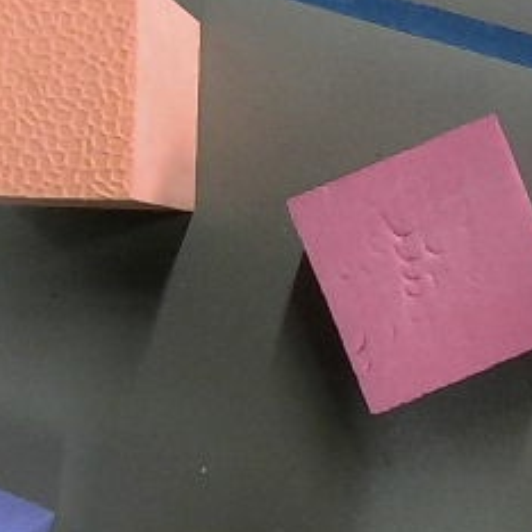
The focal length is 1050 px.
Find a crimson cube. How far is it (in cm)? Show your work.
Pixel: (430, 264)
Opposite edges: (389, 157), (478, 373)
Size in the image = sqrt((478 - 389)**2 + (373 - 157)**2) = 234 px
True size ~ 6.2 cm
Distance = focal length * true size / size in the image = 1050 * 6.2 / 234 = 27.8 cm
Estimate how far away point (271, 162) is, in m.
0.334
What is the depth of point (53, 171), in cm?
27.7
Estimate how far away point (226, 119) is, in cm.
33.4
